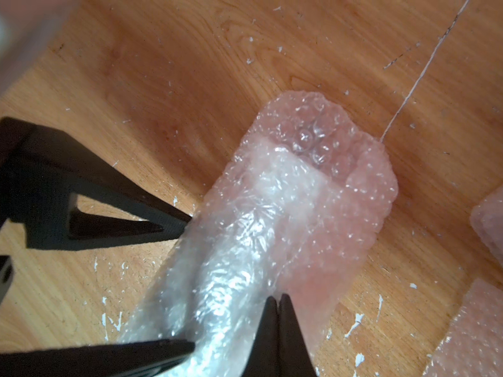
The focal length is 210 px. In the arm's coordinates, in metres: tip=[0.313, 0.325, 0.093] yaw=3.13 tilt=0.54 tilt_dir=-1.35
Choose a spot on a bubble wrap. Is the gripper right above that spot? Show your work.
Bubble wrap: at (502, 341)
Spot straight below the gripper: (293, 261)
Error right in the picture ≈ 0.144 m
Error up in the picture ≈ -0.042 m
Picture right, in the arm's axes = (cos(yaw), sin(yaw)) = (cos(3.13), sin(3.13)) = (-1.000, 0.012)
Picture up, in the arm's axes = (-sin(yaw), cos(yaw)) = (-0.012, -1.000)
Move = error right * picture right + error up * picture up = 0.144 * (-1.000, 0.012) + (-0.042) * (-0.012, -1.000) = (-0.143, 0.044) m
Target = tip + move = (0.313, 0.325) + (-0.143, 0.044) = (0.170, 0.369) m
Distance to move = sqrt((-0.143)^2 + 0.044^2) = 0.150 m
Lined up (within 0.02 m)? 0.150 >= 0.02, so no
